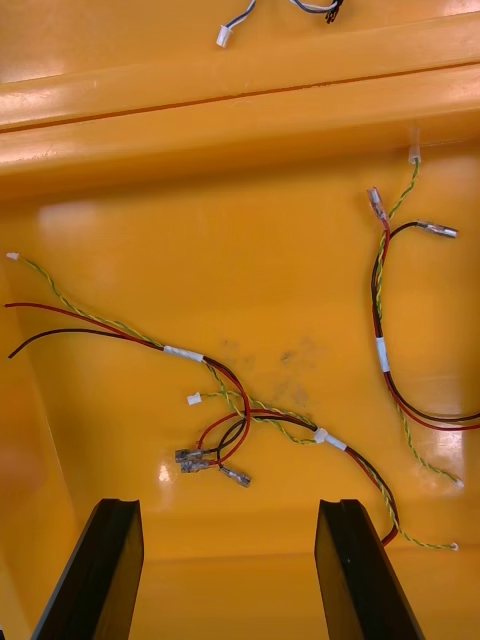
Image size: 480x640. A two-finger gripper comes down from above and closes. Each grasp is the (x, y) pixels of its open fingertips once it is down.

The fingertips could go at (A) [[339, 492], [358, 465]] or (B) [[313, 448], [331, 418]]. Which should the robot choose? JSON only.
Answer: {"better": "B", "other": "misses"}

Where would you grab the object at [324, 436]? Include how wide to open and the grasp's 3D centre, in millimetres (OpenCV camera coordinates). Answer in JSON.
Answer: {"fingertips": [[316, 449], [330, 418]], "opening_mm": 24, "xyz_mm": [58, 73, 250]}

